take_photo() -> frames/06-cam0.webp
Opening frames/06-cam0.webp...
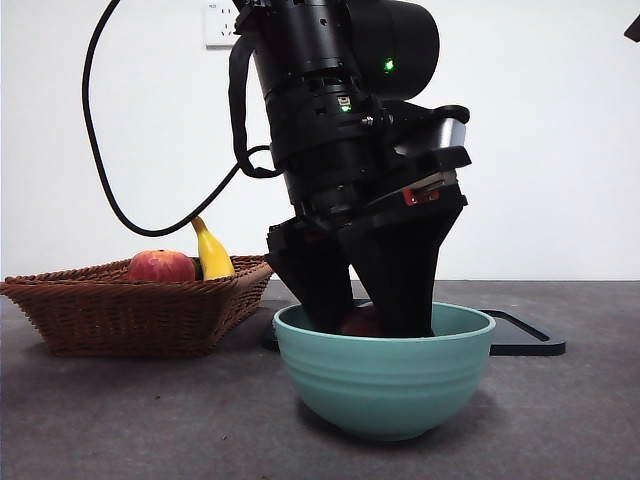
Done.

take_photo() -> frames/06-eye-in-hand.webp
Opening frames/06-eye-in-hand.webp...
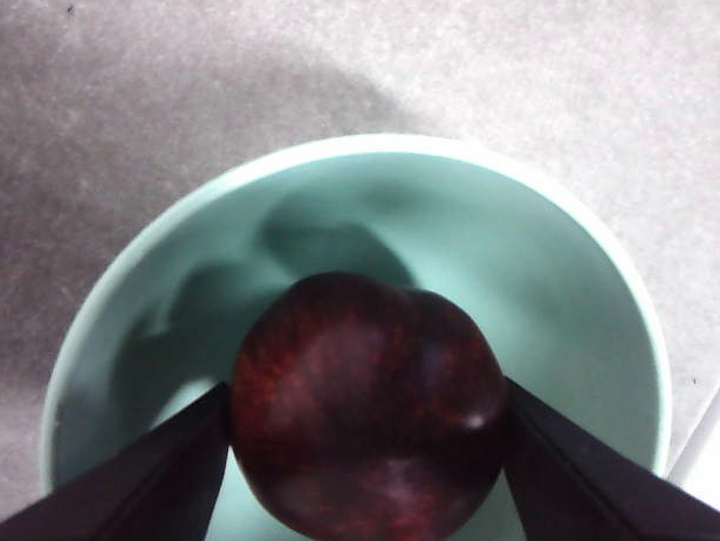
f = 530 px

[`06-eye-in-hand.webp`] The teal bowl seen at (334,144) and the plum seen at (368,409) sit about 0.05 metres from each other.
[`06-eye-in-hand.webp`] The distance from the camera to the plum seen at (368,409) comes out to 0.09 metres.
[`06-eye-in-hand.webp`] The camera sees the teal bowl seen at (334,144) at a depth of 0.09 metres.
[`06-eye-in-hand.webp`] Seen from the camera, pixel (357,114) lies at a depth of 0.15 metres.
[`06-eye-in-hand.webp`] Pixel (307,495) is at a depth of 0.09 metres.
